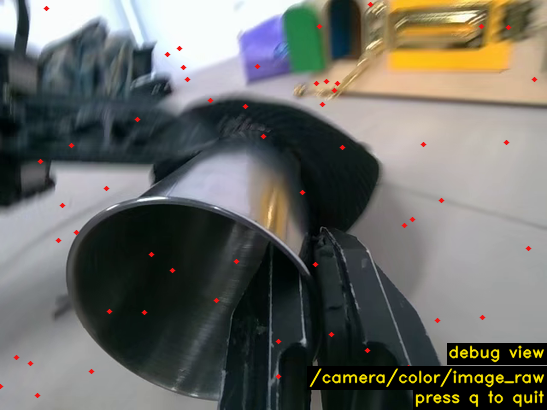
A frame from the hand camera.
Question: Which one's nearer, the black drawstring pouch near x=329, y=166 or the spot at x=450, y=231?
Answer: The black drawstring pouch near x=329, y=166

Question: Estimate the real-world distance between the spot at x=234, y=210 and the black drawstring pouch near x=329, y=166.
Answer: 6.4 cm

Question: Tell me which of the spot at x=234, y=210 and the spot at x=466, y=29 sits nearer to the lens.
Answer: The spot at x=234, y=210

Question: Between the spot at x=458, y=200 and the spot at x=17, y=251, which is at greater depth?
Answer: The spot at x=17, y=251

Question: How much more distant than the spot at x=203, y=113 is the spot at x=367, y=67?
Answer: 22.2 cm

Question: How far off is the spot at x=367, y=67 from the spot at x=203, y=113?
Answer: 27.5 cm

